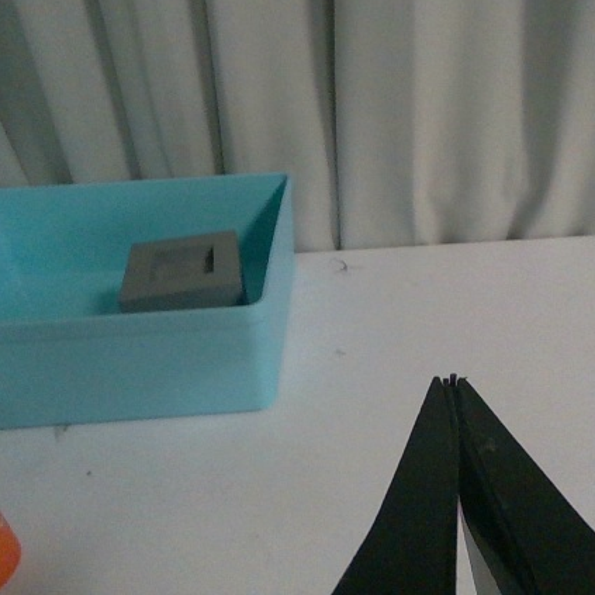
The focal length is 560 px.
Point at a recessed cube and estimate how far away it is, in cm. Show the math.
Location: (192, 272)
Edges: (124, 279), (239, 267)
Apparent span = sqrt((239 - 124)^2 + (279 - 267)^2) = 116 px
Physical span: about 8.9 cm
Depth = focal length * physical span / apparent span = 560 * 8.9 / 116 = 43.0 cm
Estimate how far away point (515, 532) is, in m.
0.06
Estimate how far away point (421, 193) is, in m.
0.59
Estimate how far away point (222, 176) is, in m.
0.55
